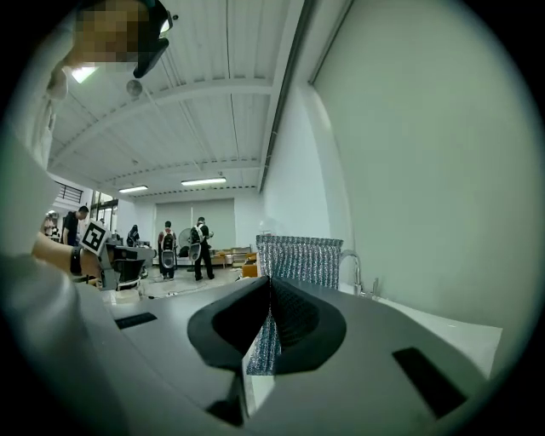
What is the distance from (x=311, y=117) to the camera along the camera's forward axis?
844 millimetres

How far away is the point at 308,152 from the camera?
0.931 metres

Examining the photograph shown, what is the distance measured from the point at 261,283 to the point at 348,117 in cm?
100.6

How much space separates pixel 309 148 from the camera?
90.4 centimetres

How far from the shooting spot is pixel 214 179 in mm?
2890

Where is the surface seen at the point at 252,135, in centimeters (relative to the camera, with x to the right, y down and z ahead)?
(-36.1, -145.9, 212.7)

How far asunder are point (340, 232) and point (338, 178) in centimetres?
35.5

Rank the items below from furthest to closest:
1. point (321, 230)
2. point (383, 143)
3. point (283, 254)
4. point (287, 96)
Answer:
1. point (287, 96)
2. point (321, 230)
3. point (383, 143)
4. point (283, 254)

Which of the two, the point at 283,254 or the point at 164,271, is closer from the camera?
the point at 283,254

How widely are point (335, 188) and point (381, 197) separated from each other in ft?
0.958

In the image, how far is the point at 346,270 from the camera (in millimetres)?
701

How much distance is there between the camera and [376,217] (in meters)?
0.553

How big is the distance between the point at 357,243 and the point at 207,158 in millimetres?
3153

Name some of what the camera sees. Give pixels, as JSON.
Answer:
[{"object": "silvery mesh scrubber", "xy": [299, 258]}]

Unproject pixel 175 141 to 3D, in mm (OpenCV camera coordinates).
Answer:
(-1828, -1402, 1912)

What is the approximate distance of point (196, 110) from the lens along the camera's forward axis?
139.8 centimetres

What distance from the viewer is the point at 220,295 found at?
0.216 feet

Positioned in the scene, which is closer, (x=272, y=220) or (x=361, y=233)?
(x=361, y=233)
